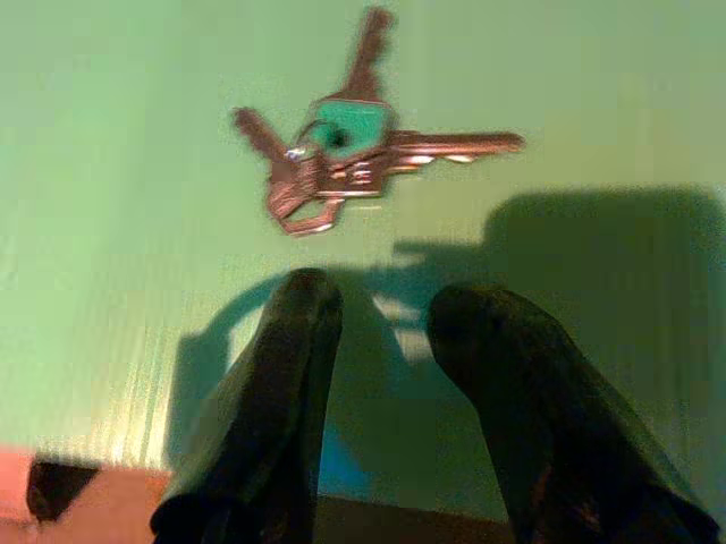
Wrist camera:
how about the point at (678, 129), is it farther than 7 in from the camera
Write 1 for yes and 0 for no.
0

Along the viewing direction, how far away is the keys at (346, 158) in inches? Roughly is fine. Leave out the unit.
5

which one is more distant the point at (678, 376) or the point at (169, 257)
point at (169, 257)

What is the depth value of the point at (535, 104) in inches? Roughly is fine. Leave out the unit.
5

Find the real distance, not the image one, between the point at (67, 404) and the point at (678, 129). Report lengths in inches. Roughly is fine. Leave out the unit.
7

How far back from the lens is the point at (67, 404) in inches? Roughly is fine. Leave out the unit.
5

